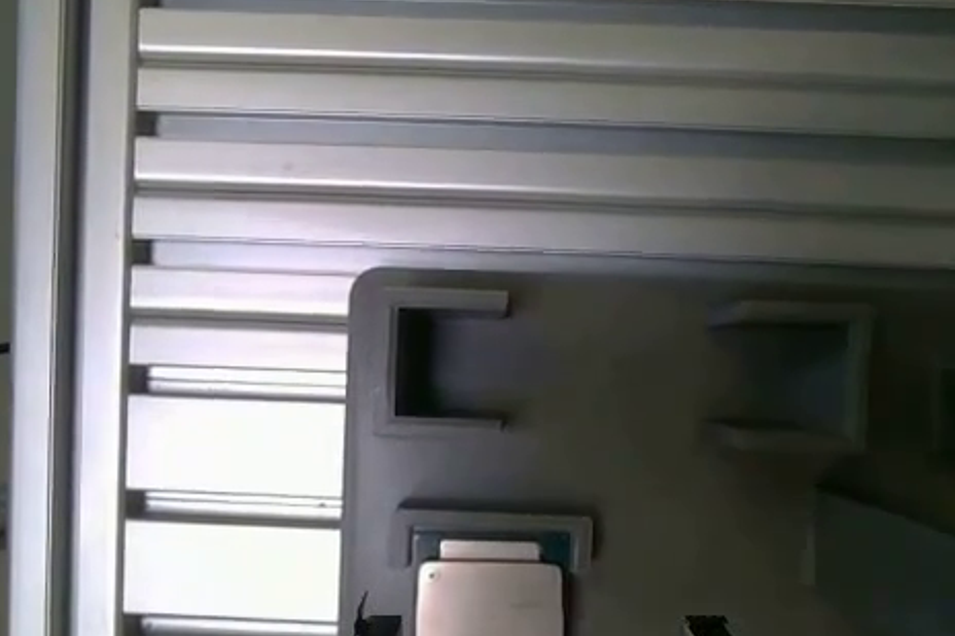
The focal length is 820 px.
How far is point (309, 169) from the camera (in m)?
0.251
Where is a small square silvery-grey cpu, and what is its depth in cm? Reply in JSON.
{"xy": [488, 632], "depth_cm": 23.3}
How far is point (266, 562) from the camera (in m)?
0.256
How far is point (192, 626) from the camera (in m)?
0.259
